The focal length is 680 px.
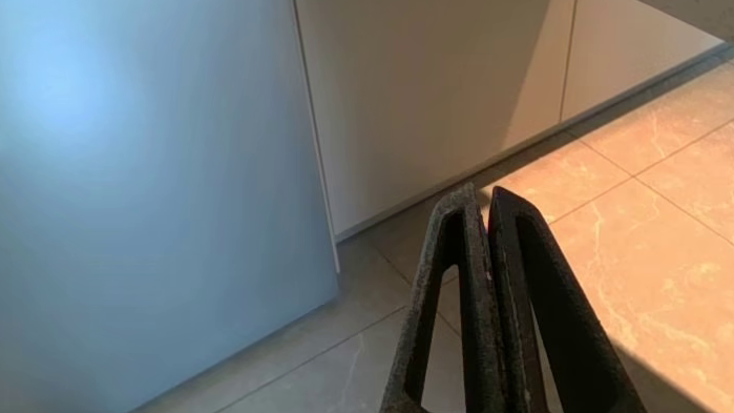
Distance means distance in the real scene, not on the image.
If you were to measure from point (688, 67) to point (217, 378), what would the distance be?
4.736ft

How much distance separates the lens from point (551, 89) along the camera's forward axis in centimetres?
144.8

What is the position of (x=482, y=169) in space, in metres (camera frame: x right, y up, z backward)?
(0.267, 0.087, -1.565)

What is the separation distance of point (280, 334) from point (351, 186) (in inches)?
12.13

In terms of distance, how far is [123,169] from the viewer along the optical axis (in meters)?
0.932

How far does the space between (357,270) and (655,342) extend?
0.591 meters

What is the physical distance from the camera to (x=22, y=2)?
0.765 metres

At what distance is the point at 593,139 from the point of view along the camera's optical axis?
1648mm

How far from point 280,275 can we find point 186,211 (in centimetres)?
24.0

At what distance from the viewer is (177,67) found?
89.8 centimetres

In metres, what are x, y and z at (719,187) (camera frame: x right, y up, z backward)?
(0.794, 0.045, -1.483)

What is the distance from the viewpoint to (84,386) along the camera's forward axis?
1099 millimetres

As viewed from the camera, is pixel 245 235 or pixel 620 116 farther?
pixel 620 116

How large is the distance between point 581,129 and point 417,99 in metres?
0.608

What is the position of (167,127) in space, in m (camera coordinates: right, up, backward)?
(-0.259, 0.104, -0.934)

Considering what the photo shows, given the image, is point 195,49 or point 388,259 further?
point 388,259

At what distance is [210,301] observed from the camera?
3.771ft

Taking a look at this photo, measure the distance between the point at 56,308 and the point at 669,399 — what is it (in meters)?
0.974

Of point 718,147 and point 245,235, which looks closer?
point 245,235

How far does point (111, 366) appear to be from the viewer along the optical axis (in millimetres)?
1107

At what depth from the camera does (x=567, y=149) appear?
5.326 ft
